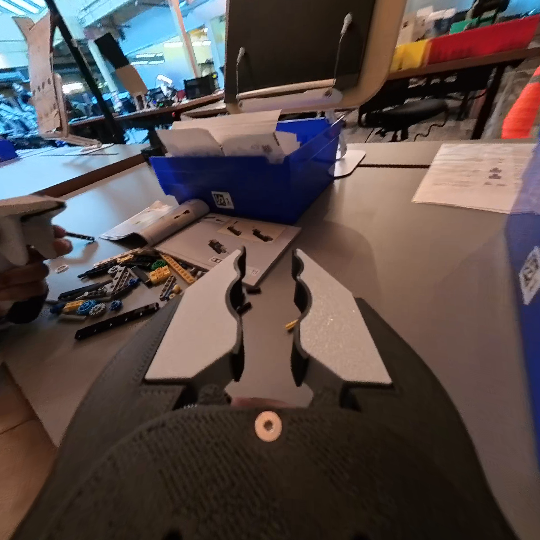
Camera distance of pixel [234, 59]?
45.1 cm
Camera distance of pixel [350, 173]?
46.1 cm
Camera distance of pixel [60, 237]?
24.5 cm
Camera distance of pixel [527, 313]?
17.0 cm
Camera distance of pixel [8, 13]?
403.5 cm
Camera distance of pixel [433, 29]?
141.8 cm
